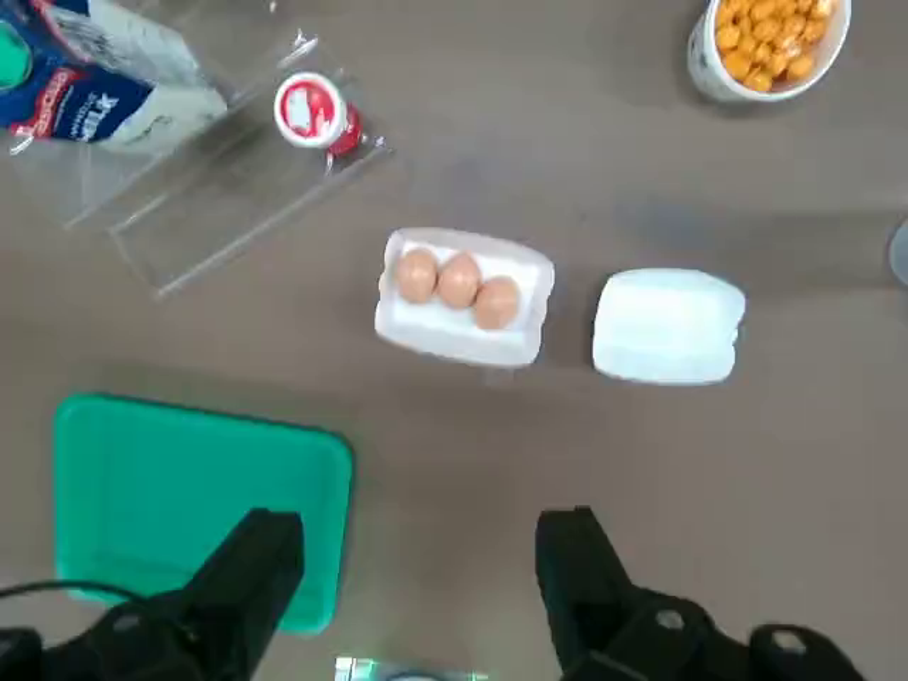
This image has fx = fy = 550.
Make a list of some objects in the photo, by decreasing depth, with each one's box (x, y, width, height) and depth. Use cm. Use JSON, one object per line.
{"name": "green plastic tray", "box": [54, 394, 298, 240], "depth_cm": 65.1}
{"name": "white plastic container", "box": [593, 270, 153, 116], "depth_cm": 58.8}
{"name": "clear plastic bag", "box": [9, 0, 380, 295], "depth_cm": 57.6}
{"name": "white egg tray", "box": [375, 228, 180, 139], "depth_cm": 57.5}
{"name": "brown egg", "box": [472, 277, 49, 54], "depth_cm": 55.3}
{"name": "brown egg", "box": [437, 253, 44, 56], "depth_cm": 55.1}
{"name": "brown egg", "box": [394, 248, 44, 56], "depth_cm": 54.9}
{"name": "white plastic container", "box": [688, 0, 163, 102], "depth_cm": 50.1}
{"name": "bowl of yellow snacks", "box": [688, 0, 163, 102], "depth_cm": 49.5}

